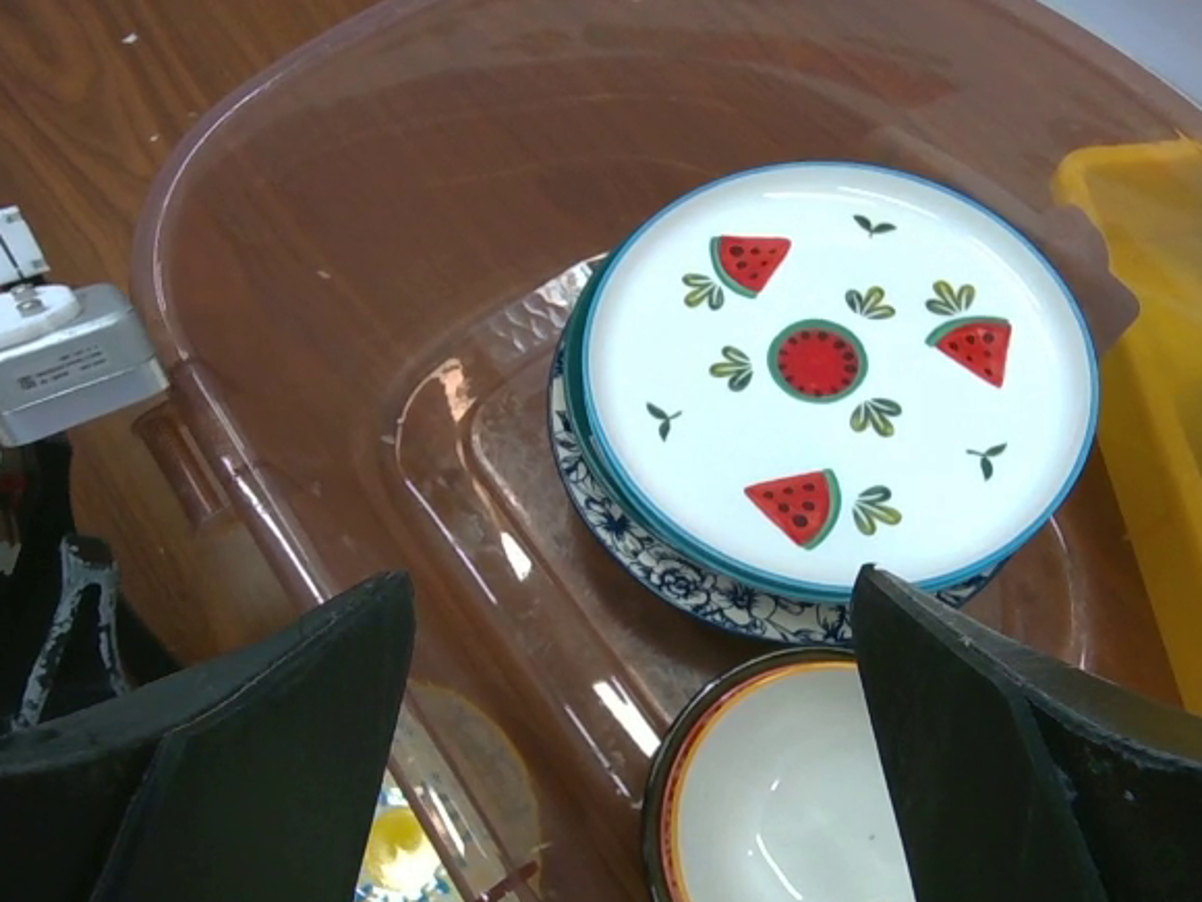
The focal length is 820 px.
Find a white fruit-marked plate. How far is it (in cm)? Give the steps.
Pixel: (836, 368)
Opposite edges: (588, 410), (1091, 347)
Apparent span = √((1091 − 588)² + (410 − 347)²) = 507 px
True span ≈ 20.5 cm
Distance from the camera = focal length × true span ÷ apparent span = 820 × 20.5 ÷ 507 = 33.2 cm
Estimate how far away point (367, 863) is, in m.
0.330
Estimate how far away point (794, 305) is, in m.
0.354
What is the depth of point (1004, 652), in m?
0.101
